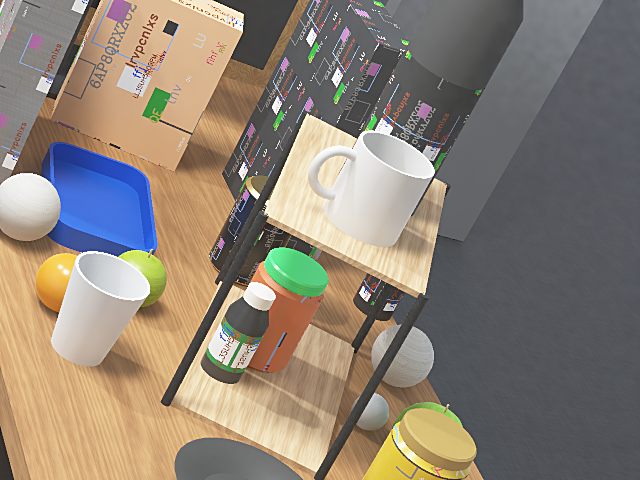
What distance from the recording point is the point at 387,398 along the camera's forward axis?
2.062 m

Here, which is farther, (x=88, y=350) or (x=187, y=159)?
(x=187, y=159)

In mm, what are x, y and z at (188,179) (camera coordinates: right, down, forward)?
(-162, -74, 2301)

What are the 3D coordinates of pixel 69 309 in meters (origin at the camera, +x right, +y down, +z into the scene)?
(-0.243, 0.067, 1.812)

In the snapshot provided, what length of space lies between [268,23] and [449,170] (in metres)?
1.692

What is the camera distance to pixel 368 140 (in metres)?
1.825

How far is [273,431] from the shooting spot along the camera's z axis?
188.2 cm

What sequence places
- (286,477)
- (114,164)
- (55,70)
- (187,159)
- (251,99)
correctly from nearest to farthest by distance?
(286,477) < (55,70) < (114,164) < (187,159) < (251,99)

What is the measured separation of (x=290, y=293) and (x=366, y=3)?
0.430 meters

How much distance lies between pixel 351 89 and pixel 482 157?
1968 mm

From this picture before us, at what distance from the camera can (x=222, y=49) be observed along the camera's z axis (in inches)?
87.62

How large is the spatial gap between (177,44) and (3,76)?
278mm

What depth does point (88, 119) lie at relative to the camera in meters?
2.264

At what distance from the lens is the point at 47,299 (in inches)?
73.79

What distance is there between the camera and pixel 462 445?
1.786 meters

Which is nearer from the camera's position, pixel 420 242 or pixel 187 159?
pixel 420 242

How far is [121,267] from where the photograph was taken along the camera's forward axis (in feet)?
6.083
